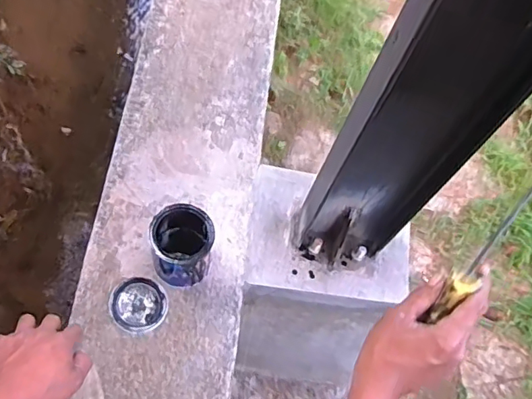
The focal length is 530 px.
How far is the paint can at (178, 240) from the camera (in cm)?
93.4
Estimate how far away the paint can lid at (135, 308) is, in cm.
95.8
